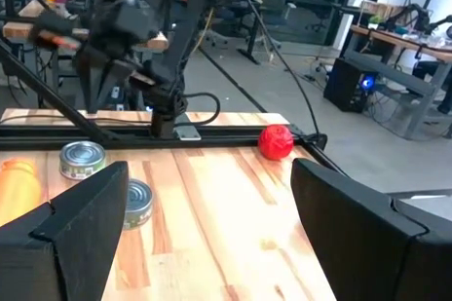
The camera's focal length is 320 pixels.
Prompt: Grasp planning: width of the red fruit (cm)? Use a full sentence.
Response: Width-wise, the red fruit comes in at 7.7 cm.

